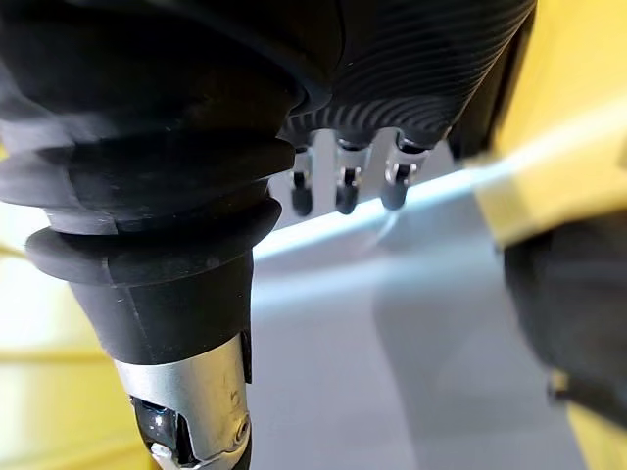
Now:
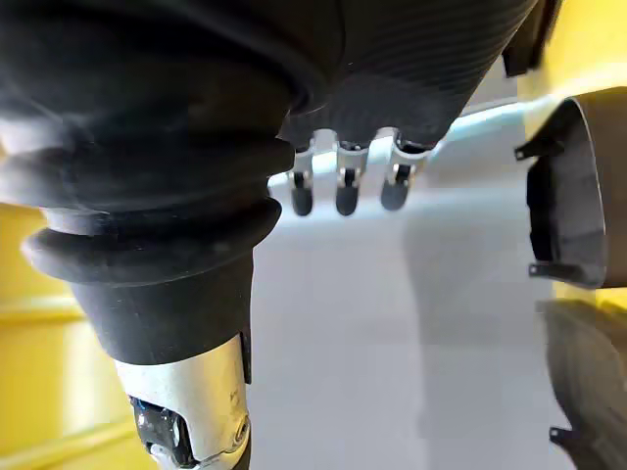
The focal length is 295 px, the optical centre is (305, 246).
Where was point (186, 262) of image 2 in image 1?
on the gripper
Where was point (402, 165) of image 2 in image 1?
on the gripper
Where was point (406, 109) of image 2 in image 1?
on the gripper
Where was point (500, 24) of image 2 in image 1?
on the gripper
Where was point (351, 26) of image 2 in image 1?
on the gripper
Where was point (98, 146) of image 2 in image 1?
on the gripper
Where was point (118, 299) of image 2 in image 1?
on the gripper
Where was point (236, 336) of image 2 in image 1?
on the gripper
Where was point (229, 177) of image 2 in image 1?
on the gripper
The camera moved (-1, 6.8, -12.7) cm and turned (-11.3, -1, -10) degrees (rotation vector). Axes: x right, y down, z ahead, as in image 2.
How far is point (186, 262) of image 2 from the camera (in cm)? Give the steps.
In image 1: it moves with the camera, so can't triangulate
Depth by eye ≈ 6.7 cm
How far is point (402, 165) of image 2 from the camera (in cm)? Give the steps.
In image 1: it moves with the camera, so can't triangulate
Depth by eye ≈ 15.6 cm
